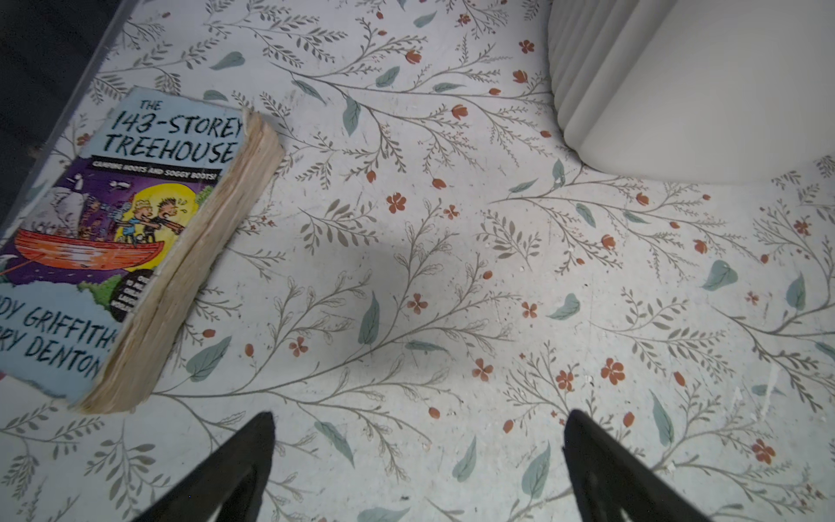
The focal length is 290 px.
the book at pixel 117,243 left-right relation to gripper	left
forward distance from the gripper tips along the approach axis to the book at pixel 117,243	12 centimetres
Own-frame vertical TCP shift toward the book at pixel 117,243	up
